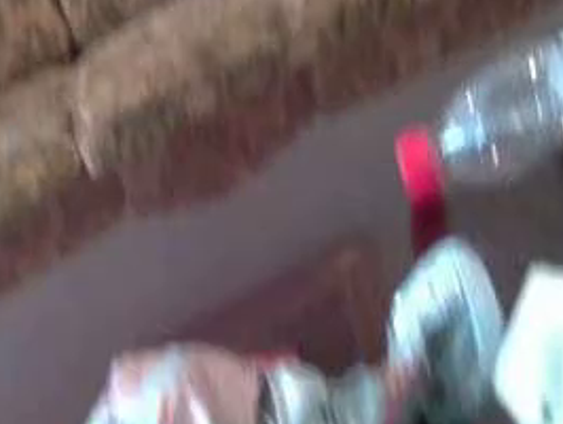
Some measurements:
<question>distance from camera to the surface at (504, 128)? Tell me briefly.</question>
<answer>Its depth is about 45.4 centimeters.</answer>
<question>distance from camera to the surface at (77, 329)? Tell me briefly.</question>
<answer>Its depth is about 49.0 centimeters.</answer>
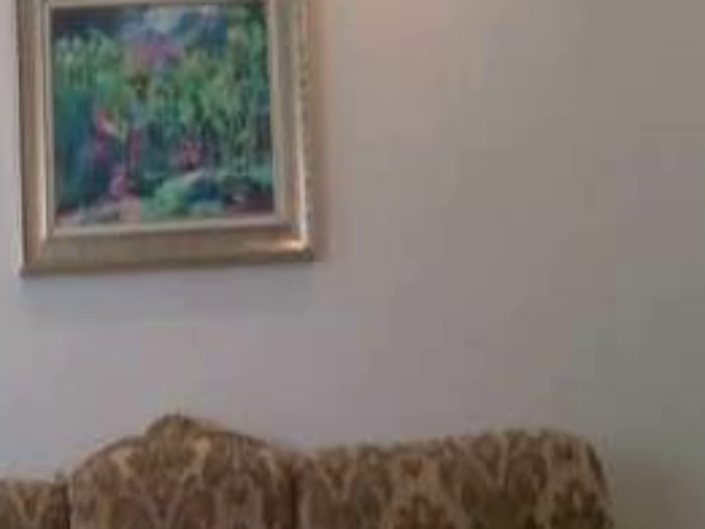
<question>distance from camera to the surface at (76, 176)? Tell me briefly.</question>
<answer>Its depth is about 239.3 centimeters.</answer>
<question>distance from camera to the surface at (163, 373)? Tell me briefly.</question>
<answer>Its depth is about 236.7 centimeters.</answer>
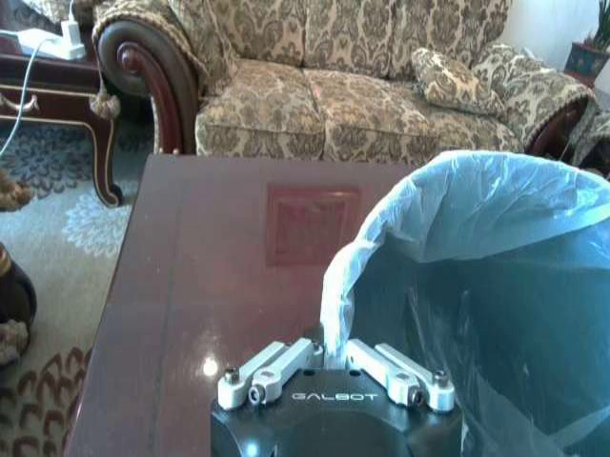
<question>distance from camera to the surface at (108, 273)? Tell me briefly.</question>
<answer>Its depth is about 122.9 centimeters.</answer>
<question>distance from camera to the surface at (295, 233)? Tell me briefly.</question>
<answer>Its depth is about 74.3 centimeters.</answer>
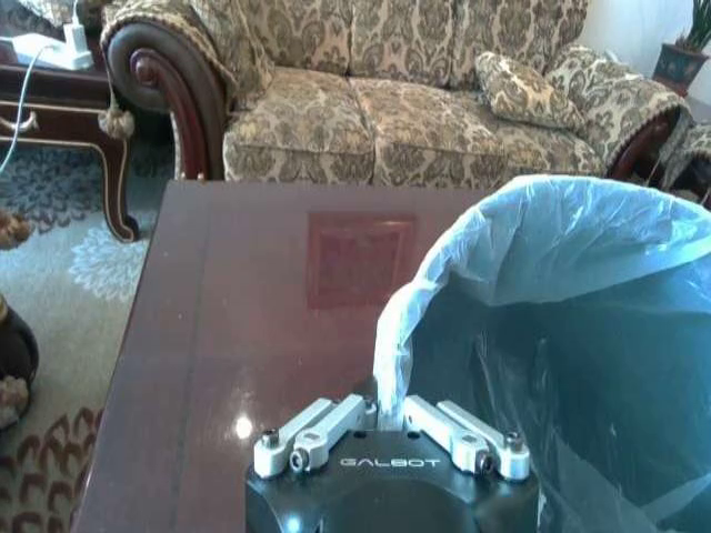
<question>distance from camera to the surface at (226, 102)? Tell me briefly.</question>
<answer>Its depth is about 127.7 centimeters.</answer>
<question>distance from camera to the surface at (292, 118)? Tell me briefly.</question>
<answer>Its depth is about 131.3 centimeters.</answer>
